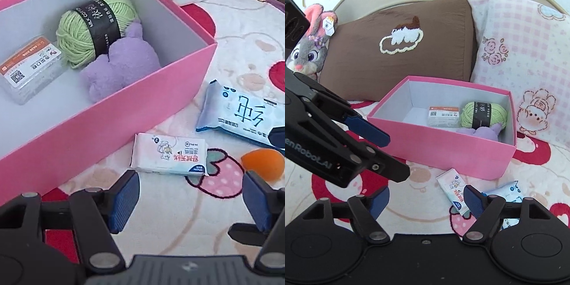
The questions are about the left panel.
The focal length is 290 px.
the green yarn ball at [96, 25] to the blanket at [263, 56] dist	28 cm.
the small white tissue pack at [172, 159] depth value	32 cm.
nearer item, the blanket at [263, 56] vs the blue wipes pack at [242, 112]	The blue wipes pack.
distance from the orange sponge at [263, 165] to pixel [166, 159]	11 cm.
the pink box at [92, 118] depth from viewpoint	25 cm.
